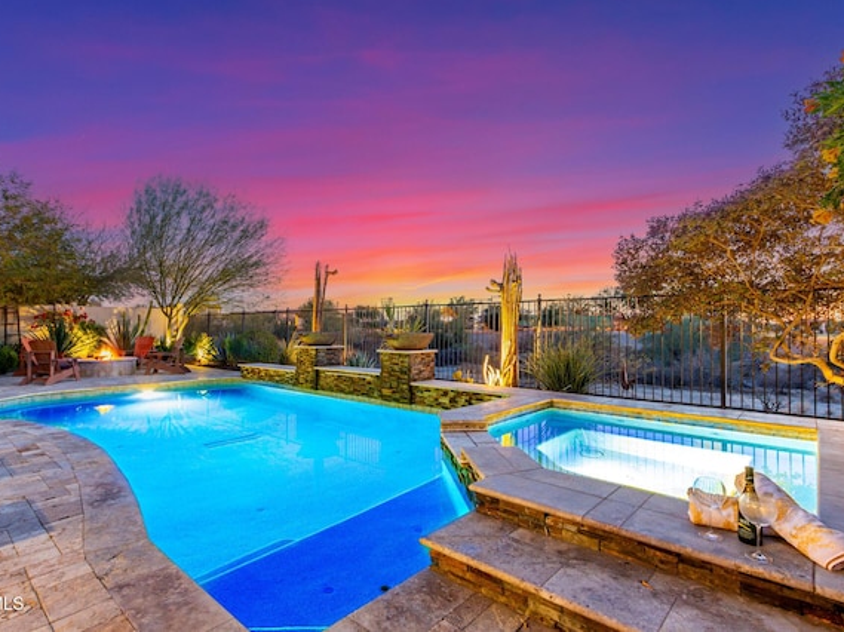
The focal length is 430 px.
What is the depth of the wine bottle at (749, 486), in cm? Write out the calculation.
Edge pixels: (747, 465), (746, 544)
Actual size ≈ 34.1 cm
Size in pixels = √((747 - 746)² + (544 - 465)²) = 79 px
Depth = focal length × actual size / size in pixels = 430 × 34.1 / 79 = 185.6 cm
